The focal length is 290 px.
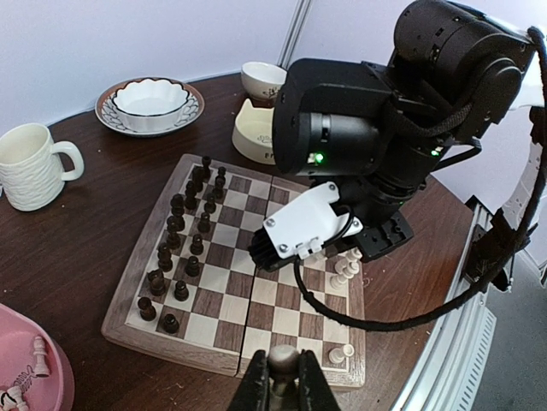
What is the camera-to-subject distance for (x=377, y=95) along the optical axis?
0.14 m

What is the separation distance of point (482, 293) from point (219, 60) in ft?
2.66

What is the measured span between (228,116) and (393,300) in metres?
0.46

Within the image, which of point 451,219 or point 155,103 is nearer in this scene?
point 155,103

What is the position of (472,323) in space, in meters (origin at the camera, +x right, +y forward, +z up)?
(0.328, 0.395, -0.187)

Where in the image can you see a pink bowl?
(26, 364)

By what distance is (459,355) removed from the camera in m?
0.35

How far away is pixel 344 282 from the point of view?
1.119 ft

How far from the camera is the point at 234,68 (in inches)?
28.81

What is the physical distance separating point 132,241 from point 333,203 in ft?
0.83

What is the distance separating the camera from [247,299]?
1.002ft

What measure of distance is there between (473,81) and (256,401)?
0.16m

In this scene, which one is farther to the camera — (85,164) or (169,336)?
(85,164)

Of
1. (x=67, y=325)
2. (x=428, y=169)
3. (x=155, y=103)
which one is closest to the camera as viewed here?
(x=428, y=169)

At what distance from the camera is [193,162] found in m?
0.41

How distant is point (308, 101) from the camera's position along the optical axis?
5.36 inches

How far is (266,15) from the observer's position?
66.4cm

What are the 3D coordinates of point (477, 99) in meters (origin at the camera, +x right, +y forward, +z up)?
(0.098, 0.113, 0.057)
